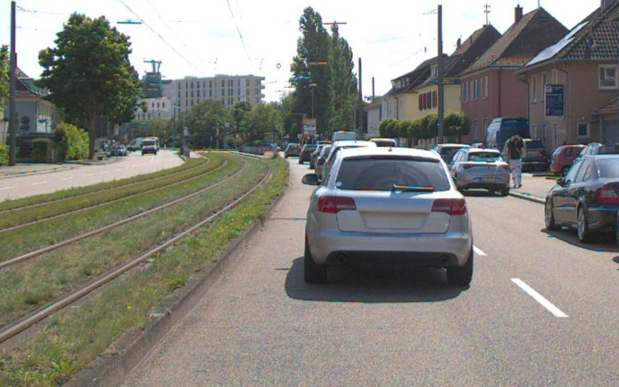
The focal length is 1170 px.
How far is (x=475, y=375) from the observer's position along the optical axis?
781cm

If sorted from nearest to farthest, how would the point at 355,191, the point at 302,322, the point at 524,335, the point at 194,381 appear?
the point at 194,381, the point at 524,335, the point at 302,322, the point at 355,191

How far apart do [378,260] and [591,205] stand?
26.3 feet

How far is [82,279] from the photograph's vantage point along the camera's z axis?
40.3 ft

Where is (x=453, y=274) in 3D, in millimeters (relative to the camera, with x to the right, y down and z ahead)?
(1569, 839, 12665)

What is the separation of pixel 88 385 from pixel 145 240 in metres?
10.1

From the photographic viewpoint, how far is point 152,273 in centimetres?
1190

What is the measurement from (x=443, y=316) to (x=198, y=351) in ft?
9.22

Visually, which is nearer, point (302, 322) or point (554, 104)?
point (302, 322)

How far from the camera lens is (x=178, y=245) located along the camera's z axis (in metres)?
16.1

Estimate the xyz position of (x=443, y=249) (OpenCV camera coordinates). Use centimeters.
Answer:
(134, 53, 1169)

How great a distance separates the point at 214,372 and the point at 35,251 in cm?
792

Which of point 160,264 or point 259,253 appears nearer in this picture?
point 160,264

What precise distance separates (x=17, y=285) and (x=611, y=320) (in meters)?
5.62

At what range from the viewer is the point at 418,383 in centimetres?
748

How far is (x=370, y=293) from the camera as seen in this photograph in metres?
12.0

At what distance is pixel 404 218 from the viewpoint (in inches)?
467

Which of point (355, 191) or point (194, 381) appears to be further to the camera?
point (355, 191)

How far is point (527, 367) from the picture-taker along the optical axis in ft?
26.5

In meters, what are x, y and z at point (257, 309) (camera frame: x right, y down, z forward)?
(-0.46, 1.00, 10.70)

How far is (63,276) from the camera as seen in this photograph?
12.2 metres

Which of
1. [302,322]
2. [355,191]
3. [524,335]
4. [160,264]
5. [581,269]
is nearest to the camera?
[524,335]

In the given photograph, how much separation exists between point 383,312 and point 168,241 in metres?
6.58
